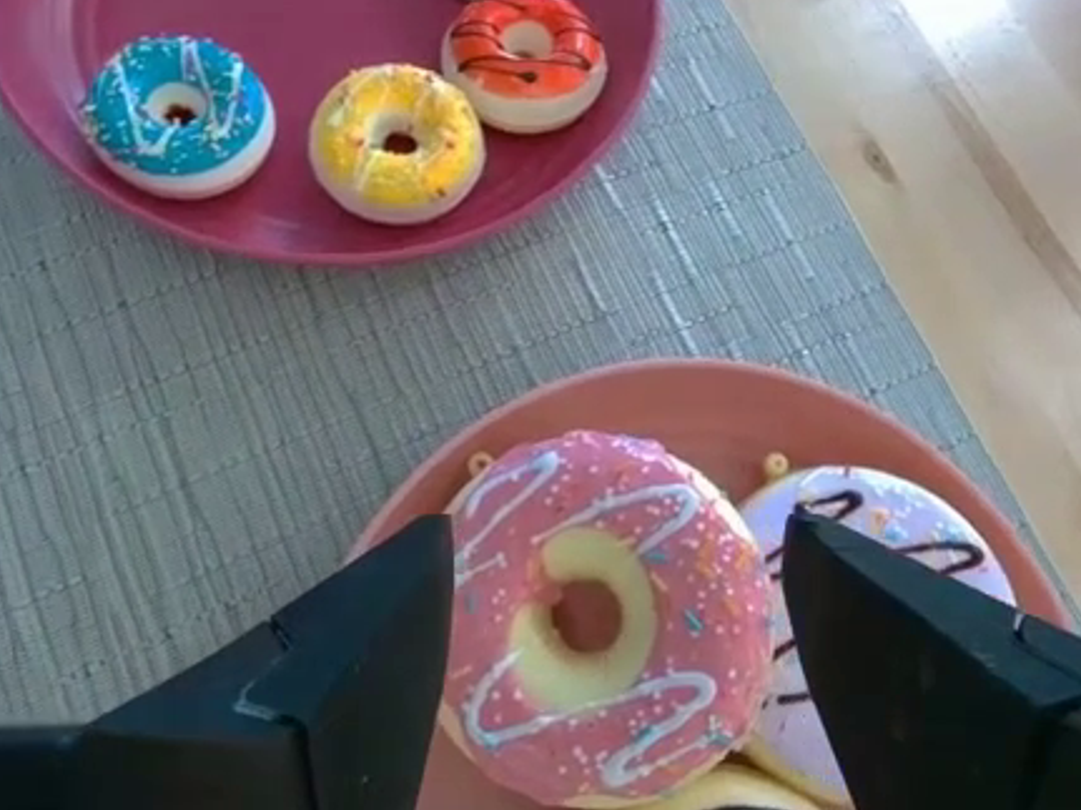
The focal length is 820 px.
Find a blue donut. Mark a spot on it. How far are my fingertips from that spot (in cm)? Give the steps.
Where the fingertips would meet: at (638, 562), depth ≈ 10.9 cm
Blue donut: at (176, 109), depth ≈ 23.1 cm
Forward = object depth - fingertip depth = 23.1 - 10.9 = 12.2 cm
Right of the fingertips ≈ -11.9 cm
Down from the fingertips ≈ -10.8 cm
Straight-line distance = √(forward² + right² + down²) = √(12.2² + (-11.9)² + (-10.8)²) = 20.2 cm
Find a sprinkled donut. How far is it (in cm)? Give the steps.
Location: (590, 728)
Edge pixels: (601, 807), (615, 436)
Apparent span = √((615 - 601)² + (807 - 436)²) = 371 px
Real span ≈ 8.1 cm
Distance from the camera = focal length × real span / apparent span = 820 × 8.1 / 371 = 17.9 cm
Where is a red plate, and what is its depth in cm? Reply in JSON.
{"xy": [728, 412], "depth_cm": 21.9}
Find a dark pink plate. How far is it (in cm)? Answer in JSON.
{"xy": [317, 23], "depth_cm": 25.9}
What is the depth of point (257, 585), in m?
0.213
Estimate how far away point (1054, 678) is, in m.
0.064
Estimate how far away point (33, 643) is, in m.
0.201
